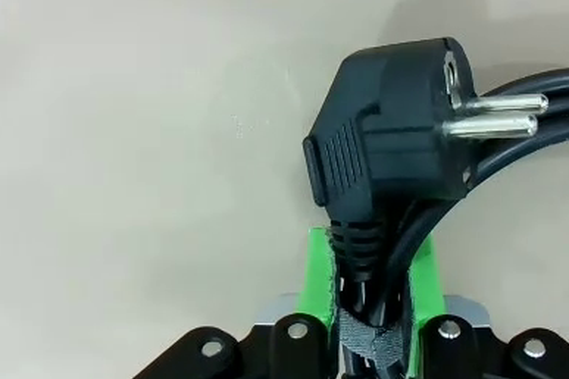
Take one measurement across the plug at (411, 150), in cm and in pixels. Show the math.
Real size ≈ 3.9 cm
Endpoints: (339, 69), (455, 199)
Size in pixels = sqrt((455 - 339)^2 + (199 - 69)^2) = 174 px
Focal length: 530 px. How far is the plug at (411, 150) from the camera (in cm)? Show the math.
Depth = focal length * real size / size in pixels = 530 * 3.9 / 174 = 11.9 cm
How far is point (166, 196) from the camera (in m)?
0.17
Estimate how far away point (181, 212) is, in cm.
17.5
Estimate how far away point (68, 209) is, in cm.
18.0
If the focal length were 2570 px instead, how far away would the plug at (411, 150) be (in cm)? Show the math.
Depth = focal length * real size / size in pixels = 2570 * 3.9 / 174 = 57.6 cm
